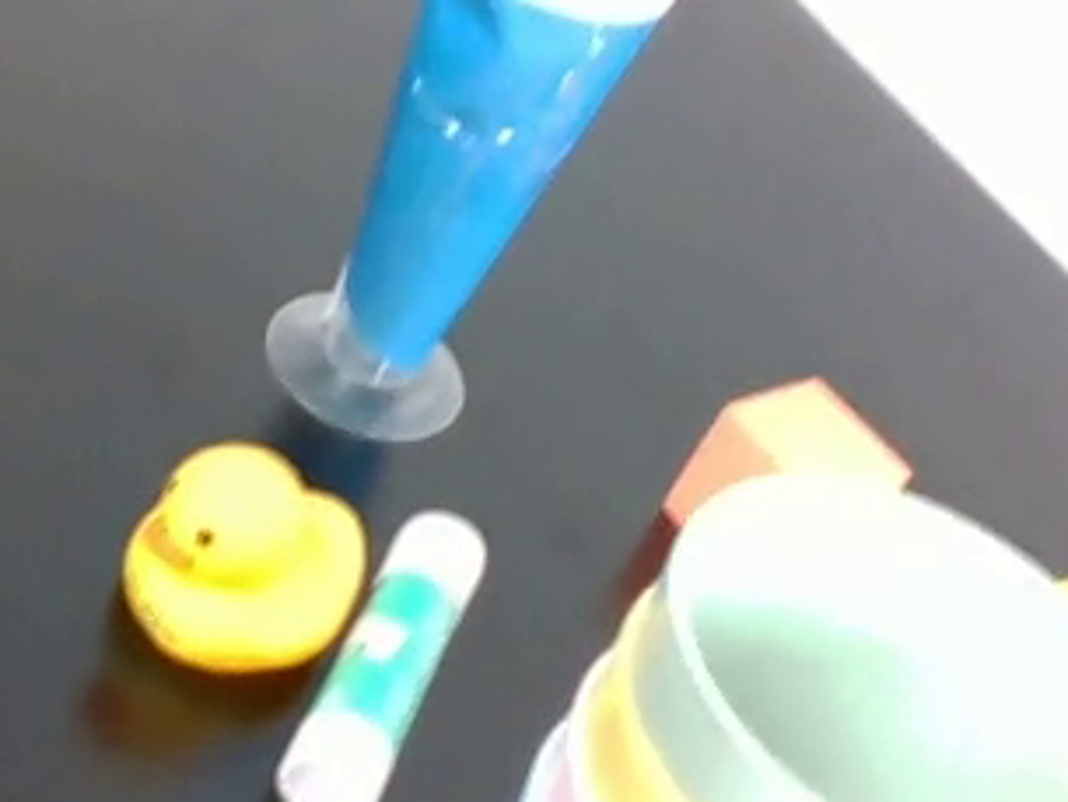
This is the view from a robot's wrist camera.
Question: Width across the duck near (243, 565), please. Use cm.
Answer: Roughly 4.6 cm

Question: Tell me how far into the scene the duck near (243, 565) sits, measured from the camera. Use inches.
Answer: Roughly 16.7 in

